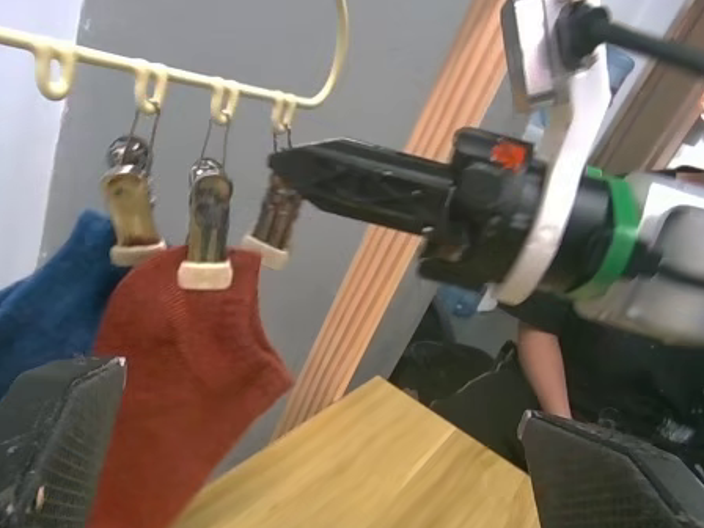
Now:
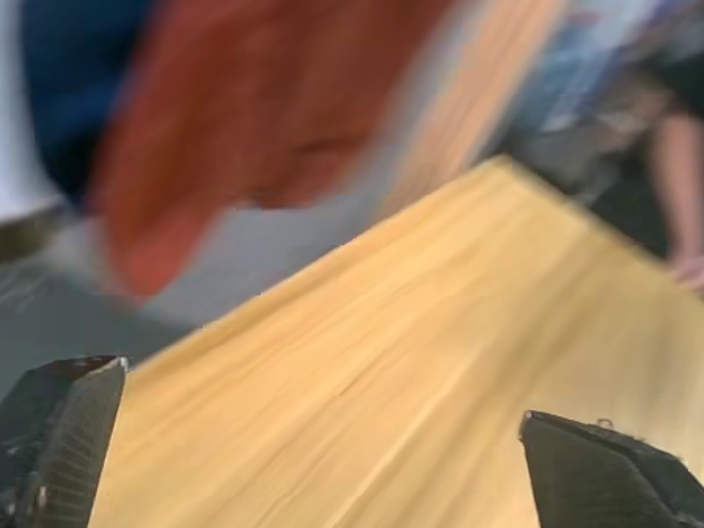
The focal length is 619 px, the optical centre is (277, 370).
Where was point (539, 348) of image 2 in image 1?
out of view
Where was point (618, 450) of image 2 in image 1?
on the gripper
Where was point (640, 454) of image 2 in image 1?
on the gripper
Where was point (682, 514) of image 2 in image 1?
on the gripper
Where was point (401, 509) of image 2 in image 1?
out of view
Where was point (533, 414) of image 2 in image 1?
on the gripper
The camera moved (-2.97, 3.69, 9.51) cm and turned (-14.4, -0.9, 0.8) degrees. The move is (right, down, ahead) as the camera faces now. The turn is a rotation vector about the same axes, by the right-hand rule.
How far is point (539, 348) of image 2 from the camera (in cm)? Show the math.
In image 1: out of view, so can't triangulate
Depth by eye ≈ 37.7 cm
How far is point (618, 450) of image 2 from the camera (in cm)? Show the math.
In image 1: it moves with the camera, so can't triangulate
Depth by eye ≈ 8.1 cm
